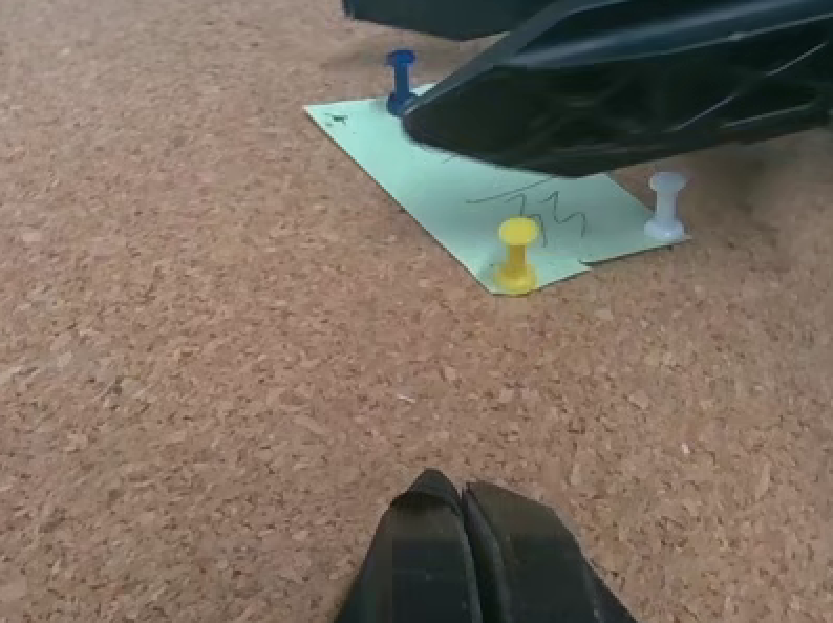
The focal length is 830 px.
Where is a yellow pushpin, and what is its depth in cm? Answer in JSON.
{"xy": [519, 246], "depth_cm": 14.3}
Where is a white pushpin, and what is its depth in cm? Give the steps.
Location: (670, 200)
Edges: (666, 170), (666, 242)
Apparent size = 242 - 170 = 72 px
Real size: about 1.4 cm
Depth = focal length * real size / apparent size = 830 * 1.4 / 72 = 16.1 cm
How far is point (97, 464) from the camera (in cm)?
11.1
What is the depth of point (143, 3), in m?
0.220
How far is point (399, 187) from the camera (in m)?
0.168
